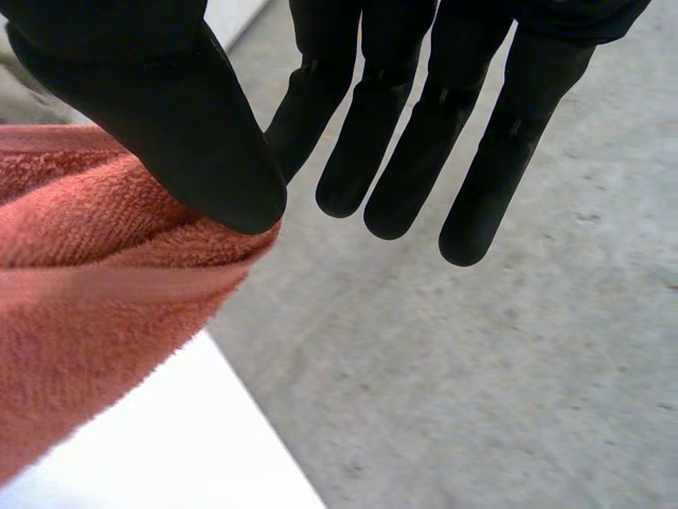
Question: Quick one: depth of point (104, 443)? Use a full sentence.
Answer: The range from the camera to point (104, 443) is 45.2 cm.

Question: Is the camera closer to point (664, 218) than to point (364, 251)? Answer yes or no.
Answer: Yes

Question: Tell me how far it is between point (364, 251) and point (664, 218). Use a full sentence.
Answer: Point (664, 218) lies at a distance from point (364, 251) of about 40.9 cm.

